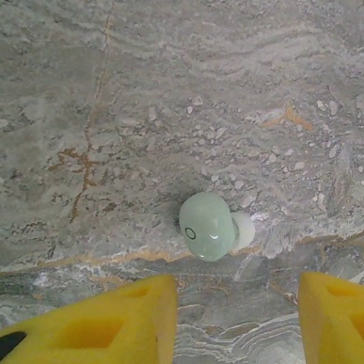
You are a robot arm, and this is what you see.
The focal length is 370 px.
Input: Sideways adjustment for the earbud at (208, 225)? (Unit: mm) A rough figure will do.
Output: 8 to the left
Input: Does the TCP fall short of the earbud at (208, 225) after 40 mm along its heading? Return a boolean.
Output: False
